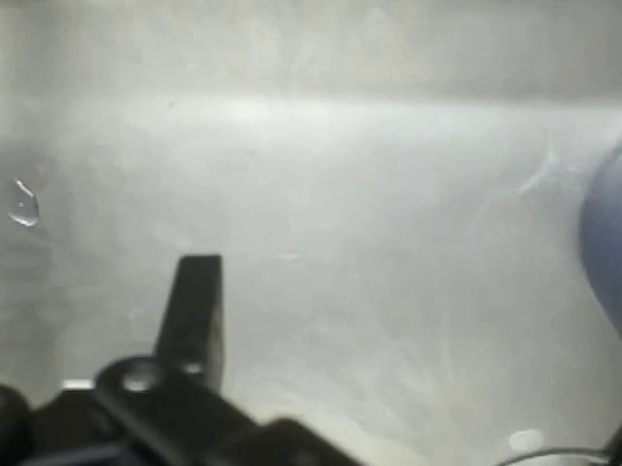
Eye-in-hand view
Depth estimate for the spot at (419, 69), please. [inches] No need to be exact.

13

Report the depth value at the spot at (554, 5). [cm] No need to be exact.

32

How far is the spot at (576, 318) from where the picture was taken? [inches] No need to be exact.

14

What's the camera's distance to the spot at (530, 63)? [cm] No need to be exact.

33

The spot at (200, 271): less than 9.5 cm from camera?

No

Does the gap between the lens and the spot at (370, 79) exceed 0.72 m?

No

